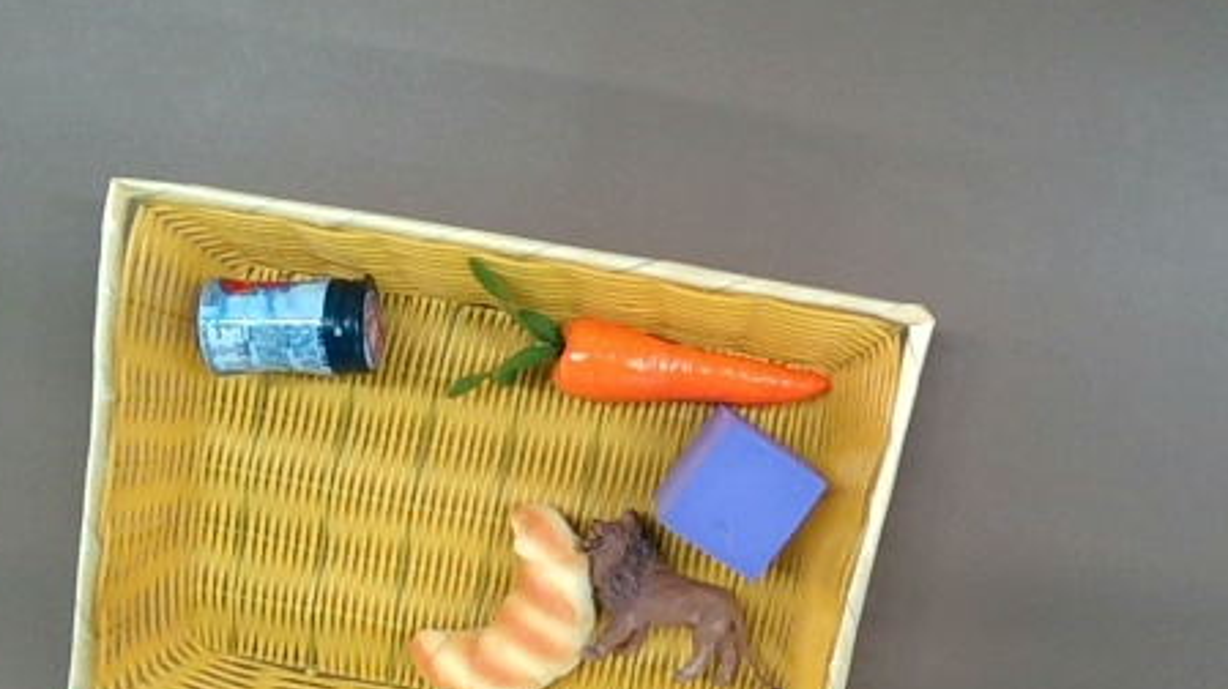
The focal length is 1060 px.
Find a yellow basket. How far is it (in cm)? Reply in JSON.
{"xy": [280, 523], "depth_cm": 57.6}
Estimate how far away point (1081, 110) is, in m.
0.553
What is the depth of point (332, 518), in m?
0.576
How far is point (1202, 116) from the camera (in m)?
0.555
